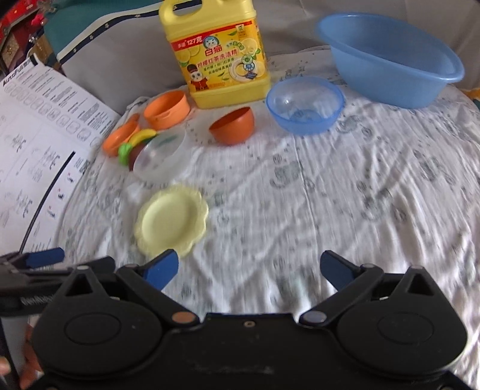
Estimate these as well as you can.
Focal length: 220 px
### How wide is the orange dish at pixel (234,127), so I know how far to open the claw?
I'd put it at 58 millimeters.

